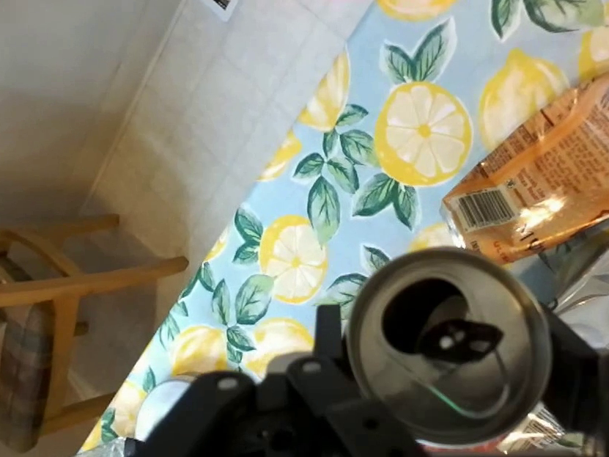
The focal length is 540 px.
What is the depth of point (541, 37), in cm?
34.9
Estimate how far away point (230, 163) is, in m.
1.416
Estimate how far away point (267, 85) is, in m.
1.329
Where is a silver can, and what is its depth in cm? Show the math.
Position in the image: (458, 400)
Edges: (371, 277), (529, 412)
Span in the image = sqrt((529 - 371)**2 + (412 - 277)**2) = 208 px
Physical span ~ 5.1 cm
Distance = focal length * physical span / span in the image = 540 * 5.1 / 208 = 13.2 cm
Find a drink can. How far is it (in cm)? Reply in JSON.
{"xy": [594, 152], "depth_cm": 31.3}
